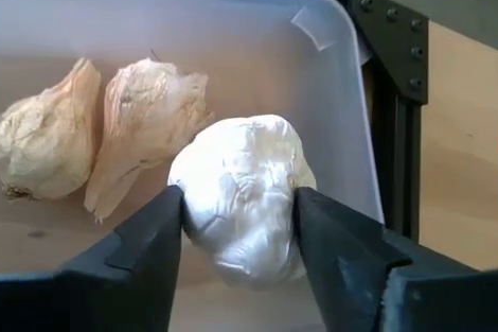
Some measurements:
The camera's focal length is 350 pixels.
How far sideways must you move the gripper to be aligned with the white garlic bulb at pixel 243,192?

Left: 2 millimetres

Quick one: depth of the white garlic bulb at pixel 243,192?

Approx. 95 millimetres

